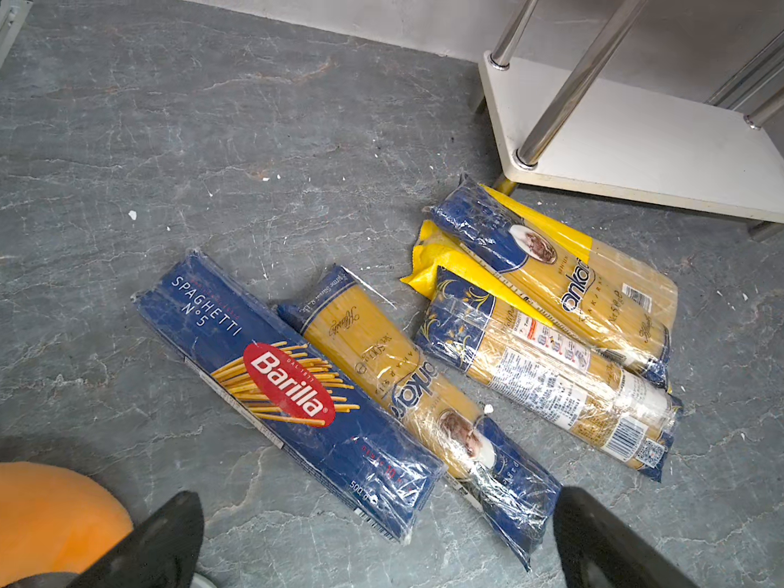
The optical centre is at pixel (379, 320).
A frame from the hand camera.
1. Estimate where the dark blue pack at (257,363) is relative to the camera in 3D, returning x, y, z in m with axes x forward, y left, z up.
(0.272, 0.093, -0.039)
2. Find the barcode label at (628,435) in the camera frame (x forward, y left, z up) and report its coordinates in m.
(0.343, -0.233, -0.114)
